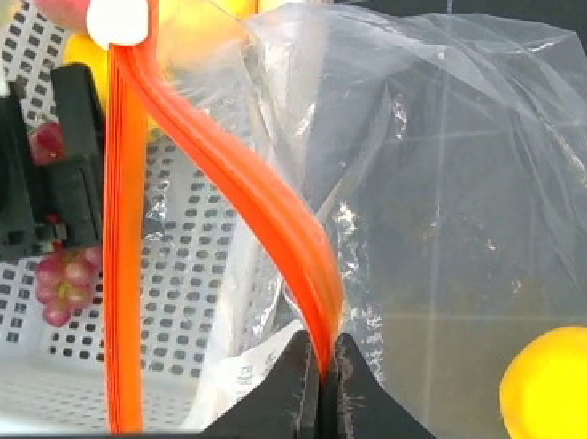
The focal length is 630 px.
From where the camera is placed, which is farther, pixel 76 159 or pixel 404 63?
pixel 404 63

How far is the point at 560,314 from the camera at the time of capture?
315 mm

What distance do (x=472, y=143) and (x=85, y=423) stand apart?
0.866 feet

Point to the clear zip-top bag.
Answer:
(509, 213)

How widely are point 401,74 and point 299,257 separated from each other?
305mm

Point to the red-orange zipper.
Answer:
[220, 133]

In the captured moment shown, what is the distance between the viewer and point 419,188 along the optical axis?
0.371 metres

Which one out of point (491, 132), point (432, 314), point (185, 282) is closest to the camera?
point (432, 314)

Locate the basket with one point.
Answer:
[204,318]

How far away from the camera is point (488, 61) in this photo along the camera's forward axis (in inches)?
14.92

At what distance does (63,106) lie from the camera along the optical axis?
35.0 centimetres

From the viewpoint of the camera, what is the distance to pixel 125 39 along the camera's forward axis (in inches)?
5.72

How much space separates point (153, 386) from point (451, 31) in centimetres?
28.6

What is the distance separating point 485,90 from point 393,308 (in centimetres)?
14.2

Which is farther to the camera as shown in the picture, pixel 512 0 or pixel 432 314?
pixel 512 0

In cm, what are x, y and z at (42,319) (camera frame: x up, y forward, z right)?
(-7.0, 43.9, -17.3)

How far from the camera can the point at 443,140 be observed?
0.377 metres

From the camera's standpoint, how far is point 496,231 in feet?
1.135

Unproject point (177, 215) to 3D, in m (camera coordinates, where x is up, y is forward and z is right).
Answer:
(0.002, 0.411, -0.074)

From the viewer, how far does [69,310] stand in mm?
421
